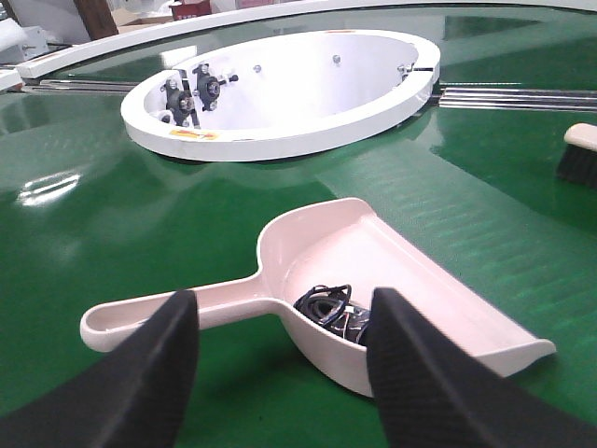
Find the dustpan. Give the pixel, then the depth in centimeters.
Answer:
(x=392, y=253), 44.4 centimetres
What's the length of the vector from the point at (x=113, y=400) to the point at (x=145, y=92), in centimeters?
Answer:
approx 87.8 centimetres
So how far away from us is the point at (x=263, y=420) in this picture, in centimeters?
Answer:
Around 31.7 centimetres.
